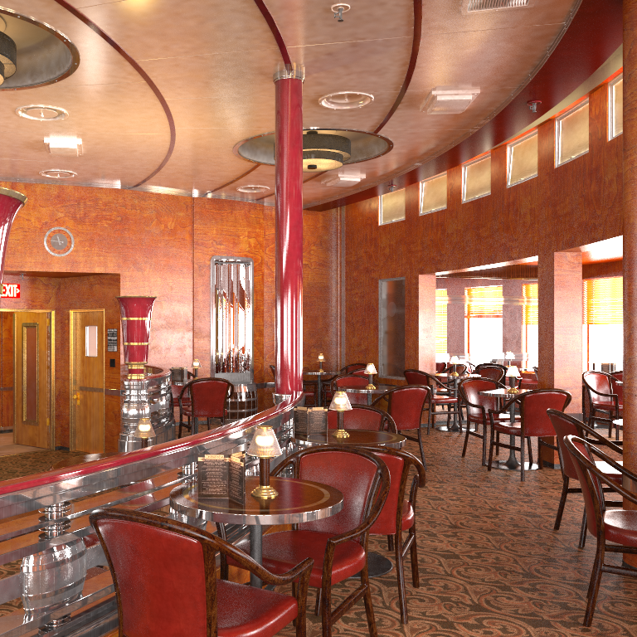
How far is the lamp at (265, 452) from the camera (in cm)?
269.8
